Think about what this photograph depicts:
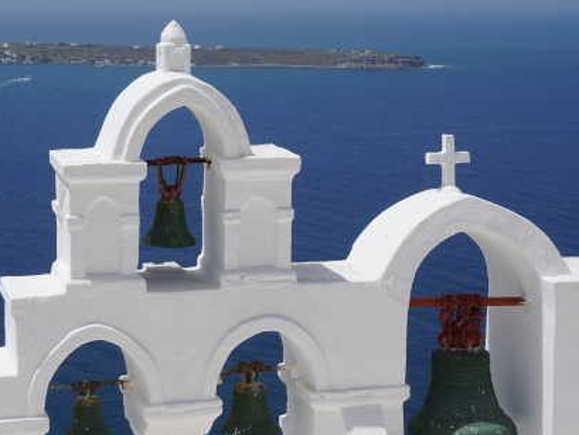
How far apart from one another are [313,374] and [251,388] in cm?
106

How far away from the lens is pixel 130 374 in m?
12.0

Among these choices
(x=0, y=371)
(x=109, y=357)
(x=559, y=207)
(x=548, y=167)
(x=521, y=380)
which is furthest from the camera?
(x=548, y=167)

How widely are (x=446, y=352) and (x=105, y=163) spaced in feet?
13.1

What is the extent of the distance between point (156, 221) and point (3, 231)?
4645 cm

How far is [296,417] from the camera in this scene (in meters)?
12.4

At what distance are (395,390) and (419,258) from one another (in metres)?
1.30

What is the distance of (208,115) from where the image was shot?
11367mm

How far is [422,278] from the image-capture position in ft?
155

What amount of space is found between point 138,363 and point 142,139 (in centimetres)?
208

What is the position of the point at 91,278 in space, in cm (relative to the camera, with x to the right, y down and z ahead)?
(-181, 56, 1109)

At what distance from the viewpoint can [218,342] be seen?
453 inches

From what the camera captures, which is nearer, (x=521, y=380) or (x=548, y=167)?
(x=521, y=380)

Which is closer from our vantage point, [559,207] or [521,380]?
[521,380]

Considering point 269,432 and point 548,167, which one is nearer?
point 269,432

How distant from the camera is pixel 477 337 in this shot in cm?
1253

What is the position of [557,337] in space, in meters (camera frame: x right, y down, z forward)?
(2.60, 1.17, 12.28)

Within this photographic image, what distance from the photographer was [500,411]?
12.5 m

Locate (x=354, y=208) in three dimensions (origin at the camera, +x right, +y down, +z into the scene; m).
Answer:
(3.22, -0.43, 61.38)

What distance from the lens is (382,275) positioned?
11.8 meters

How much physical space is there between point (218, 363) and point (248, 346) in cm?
2821

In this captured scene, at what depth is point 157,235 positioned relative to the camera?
12360 mm

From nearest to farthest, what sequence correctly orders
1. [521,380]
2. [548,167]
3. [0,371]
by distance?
[0,371]
[521,380]
[548,167]
